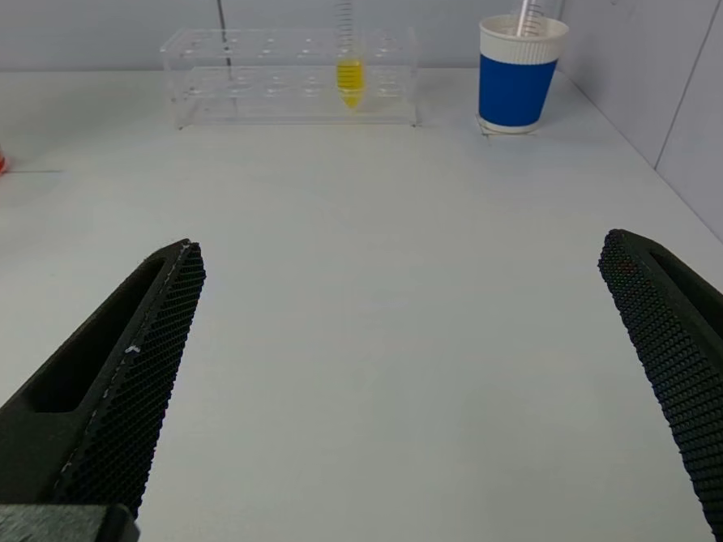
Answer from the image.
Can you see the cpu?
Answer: No
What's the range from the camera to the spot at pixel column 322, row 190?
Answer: 16.5 inches
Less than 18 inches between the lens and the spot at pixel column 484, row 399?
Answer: Yes
